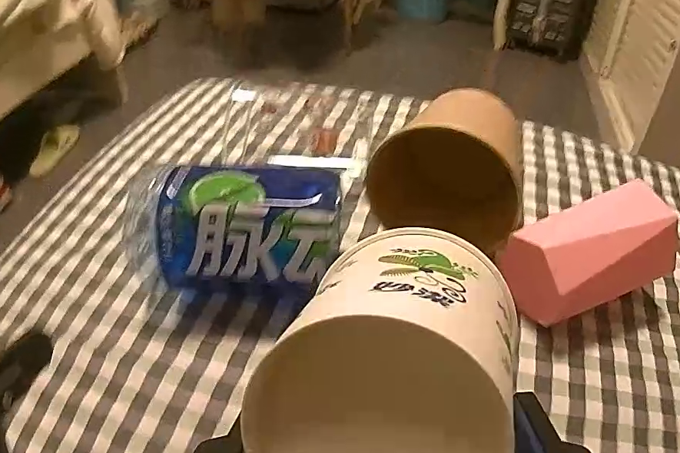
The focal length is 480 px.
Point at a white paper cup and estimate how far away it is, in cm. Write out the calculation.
Position in the image: (376, 413)
Endpoints: (248, 385), (512, 393)
Size in pixels = √((512 − 248)² + (393 − 385)²) = 264 px
Physical size ≈ 5.0 cm
Distance from the camera = focal length × physical size ÷ size in pixels = 480 × 5.0 ÷ 264 = 9.1 cm
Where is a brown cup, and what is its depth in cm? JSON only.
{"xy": [448, 170], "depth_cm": 30.0}
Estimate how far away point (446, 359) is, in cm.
8.4
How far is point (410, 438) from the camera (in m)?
0.09
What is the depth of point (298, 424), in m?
0.09
